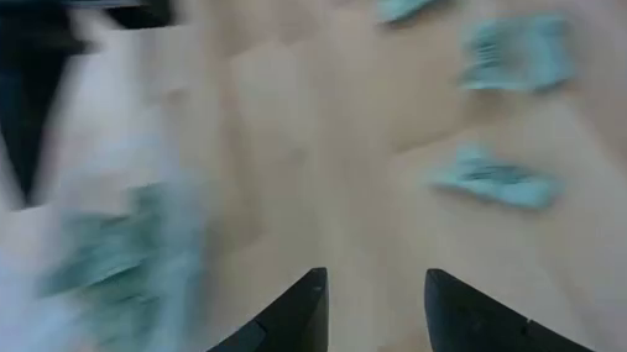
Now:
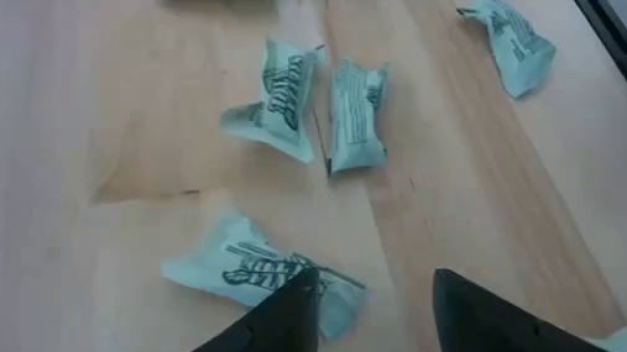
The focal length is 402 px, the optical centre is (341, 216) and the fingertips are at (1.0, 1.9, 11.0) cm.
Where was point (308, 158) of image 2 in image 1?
[517, 86]
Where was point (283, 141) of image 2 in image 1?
[497, 82]
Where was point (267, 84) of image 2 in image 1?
[477, 52]
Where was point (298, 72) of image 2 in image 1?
[495, 36]
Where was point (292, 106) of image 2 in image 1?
[497, 59]
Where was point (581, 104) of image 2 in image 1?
out of view
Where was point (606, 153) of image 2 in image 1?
out of view
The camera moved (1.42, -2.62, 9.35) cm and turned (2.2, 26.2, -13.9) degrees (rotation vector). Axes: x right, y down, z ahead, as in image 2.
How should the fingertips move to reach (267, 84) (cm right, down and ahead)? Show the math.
Match in image 1: (477, 52)
Lens distortion: small
With the camera's turn undone = (477, 52) rotated by (-2.2, -26.2, 13.9) degrees = (320, 92)
Parallax in x = 320 - 267 = 53 px
Pixels from centre = 320 - 341 = -21 px
Depth = (focal length * move right - pixels from centre * move ahead) / parallax = (402 * 1.42 - (-21) * 9.35) / 53 = (570.84 - (-196.35)) / 53 = 767.19 / 53 = 14.5 cm
Right of the camera = (x - centre x) * depth / focal length = (267 - 341) * 14.5 / 402 = -2.7 cm
Down from the camera = (y - centre y) * depth / focal length = (84 - 216) * 14.5 / 402 = -4.8 cm
From the fingertips = (right, down, depth) - fingertips = (-2.7, -4.8, 14.5) - (1.0, 1.9, 11.0) = (-3.7, -6.7, 3.5) cm
Between the fingers? no
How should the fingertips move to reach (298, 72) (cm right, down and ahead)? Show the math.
Match in image 1: (495, 36)
Lens distortion: small, but the shift is too small to rely on once the turn is undone
Depth ≈ 14.8 cm
Right of the camera = (x - centre x) * depth / focal length = (298 - 341) * 14.8 / 402 = -1.6 cm
Down from the camera = (y - centre y) * depth / focal length = (72 - 216) * 14.8 / 402 = -5.3 cm
From the fingertips = (right, down, depth) - fingertips = (-1.6, -5.3, 14.8) - (1.0, 1.9, 11.0) = (-2.6, -7.2, 3.8) cm
Between the fingers? no
